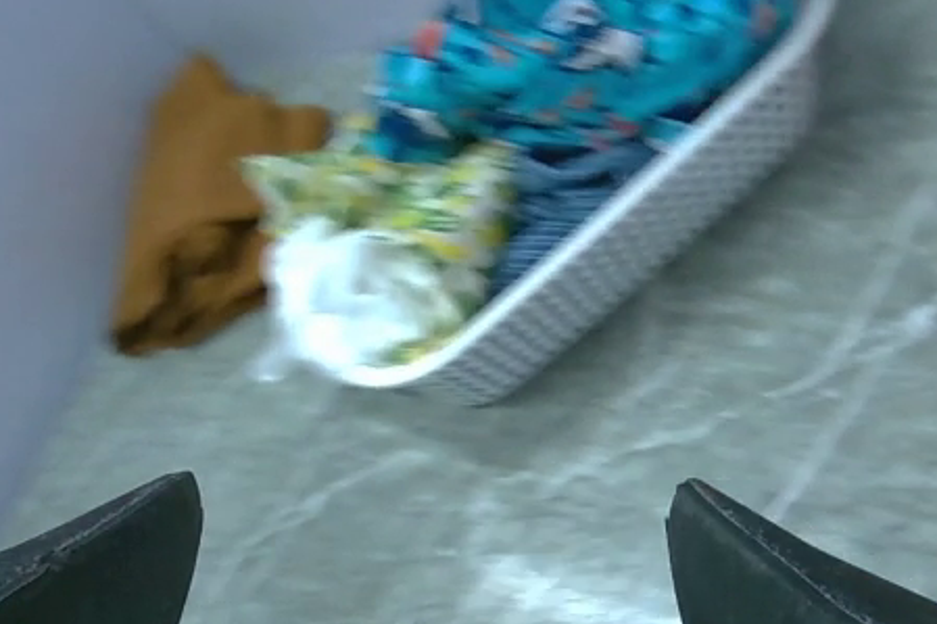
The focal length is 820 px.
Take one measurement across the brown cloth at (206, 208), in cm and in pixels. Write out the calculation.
Actual span ≈ 26.2 cm
Edge pixels: (151, 349), (252, 93)
Apparent span = √((252 - 151)² + (349 - 93)²) = 275 px
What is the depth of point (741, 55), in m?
0.41
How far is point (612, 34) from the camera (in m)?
0.40
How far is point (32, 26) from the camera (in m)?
0.79
